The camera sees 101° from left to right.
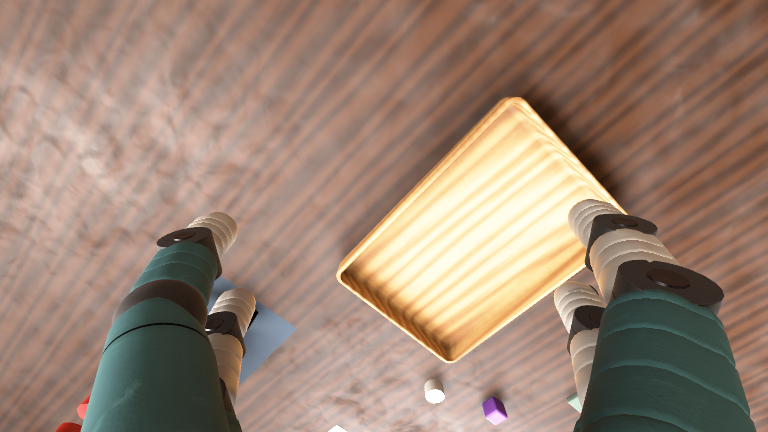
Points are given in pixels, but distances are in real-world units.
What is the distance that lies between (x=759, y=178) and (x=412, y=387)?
390 millimetres

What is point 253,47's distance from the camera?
0.25 meters

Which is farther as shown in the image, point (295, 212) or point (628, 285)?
point (295, 212)

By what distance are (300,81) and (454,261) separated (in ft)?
0.70

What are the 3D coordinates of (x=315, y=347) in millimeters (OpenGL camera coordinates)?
(-79, -151, -364)

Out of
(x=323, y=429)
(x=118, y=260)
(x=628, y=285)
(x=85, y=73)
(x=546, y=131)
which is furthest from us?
(x=323, y=429)

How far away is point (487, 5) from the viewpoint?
0.24 metres

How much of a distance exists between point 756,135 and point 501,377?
12.78 inches

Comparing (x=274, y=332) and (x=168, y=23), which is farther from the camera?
(x=274, y=332)

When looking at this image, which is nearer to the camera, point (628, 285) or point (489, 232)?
point (628, 285)

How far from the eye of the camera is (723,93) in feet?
0.82

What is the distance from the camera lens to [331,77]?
0.846ft

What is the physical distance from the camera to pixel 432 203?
29.0cm

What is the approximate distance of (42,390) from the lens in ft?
1.34

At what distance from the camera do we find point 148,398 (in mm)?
47

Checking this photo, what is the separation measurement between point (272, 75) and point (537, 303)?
332mm

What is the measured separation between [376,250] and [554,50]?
8.76 inches

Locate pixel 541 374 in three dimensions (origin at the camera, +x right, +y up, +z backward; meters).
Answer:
(0.181, -0.183, -0.366)

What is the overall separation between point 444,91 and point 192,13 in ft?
0.67

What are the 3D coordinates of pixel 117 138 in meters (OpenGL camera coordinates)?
(-0.238, 0.069, -0.283)

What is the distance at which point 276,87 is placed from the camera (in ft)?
0.86

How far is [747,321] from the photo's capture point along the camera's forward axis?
329 millimetres

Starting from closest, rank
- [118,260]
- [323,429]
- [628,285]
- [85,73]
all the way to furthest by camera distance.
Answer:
1. [628,285]
2. [85,73]
3. [118,260]
4. [323,429]
